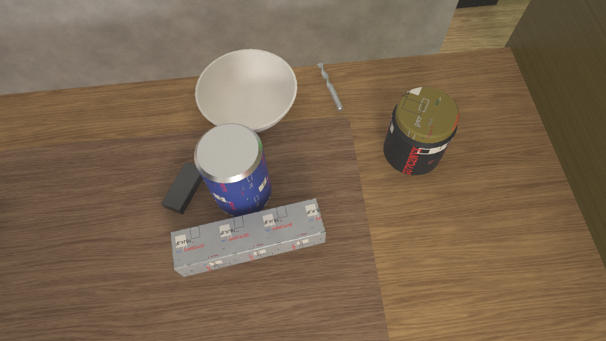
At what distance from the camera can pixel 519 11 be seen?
179.7cm

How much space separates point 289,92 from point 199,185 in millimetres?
177

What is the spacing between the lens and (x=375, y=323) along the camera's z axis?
0.460m

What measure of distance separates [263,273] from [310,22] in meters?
0.574

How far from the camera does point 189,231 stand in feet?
1.554

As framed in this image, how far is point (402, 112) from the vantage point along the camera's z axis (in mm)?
472

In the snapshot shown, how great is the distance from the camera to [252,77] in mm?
608

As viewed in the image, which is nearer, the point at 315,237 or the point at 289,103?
the point at 315,237

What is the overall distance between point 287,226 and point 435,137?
19.4cm

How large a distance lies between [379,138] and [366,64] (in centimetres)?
13.2

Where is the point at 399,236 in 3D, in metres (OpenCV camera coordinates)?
(0.118, 0.081, 0.504)

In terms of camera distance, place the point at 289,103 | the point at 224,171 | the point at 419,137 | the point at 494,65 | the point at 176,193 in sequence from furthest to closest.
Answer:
the point at 494,65 > the point at 289,103 > the point at 176,193 > the point at 419,137 > the point at 224,171

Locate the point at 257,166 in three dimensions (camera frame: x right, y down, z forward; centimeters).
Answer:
(-4.8, -0.5, 43.4)

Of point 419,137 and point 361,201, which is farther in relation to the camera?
point 361,201

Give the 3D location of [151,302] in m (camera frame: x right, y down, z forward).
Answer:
(-0.176, 0.153, 0.477)

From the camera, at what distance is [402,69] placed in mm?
622

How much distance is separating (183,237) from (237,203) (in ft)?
0.237

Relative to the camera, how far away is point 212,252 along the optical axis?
18.17 inches

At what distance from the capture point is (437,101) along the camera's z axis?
478 mm

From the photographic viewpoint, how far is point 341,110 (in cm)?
58.8

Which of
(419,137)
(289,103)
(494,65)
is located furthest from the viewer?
(494,65)

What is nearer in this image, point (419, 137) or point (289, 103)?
point (419, 137)

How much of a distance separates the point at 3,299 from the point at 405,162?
506mm
